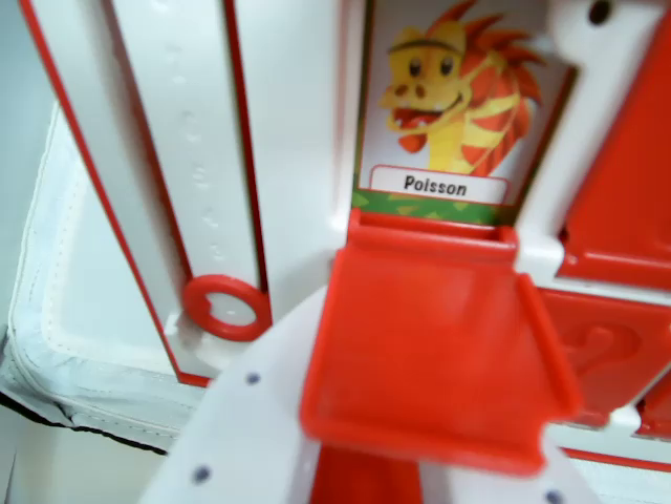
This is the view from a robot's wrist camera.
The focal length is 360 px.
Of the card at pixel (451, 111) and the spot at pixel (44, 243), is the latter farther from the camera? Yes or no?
Yes
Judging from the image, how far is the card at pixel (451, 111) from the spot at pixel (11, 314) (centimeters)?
14.4 cm
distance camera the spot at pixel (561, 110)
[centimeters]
4.8 cm
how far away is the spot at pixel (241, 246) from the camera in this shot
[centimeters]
6.6 cm
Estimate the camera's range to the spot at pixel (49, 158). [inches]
4.8 in
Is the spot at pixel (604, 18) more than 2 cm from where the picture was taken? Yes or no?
Yes
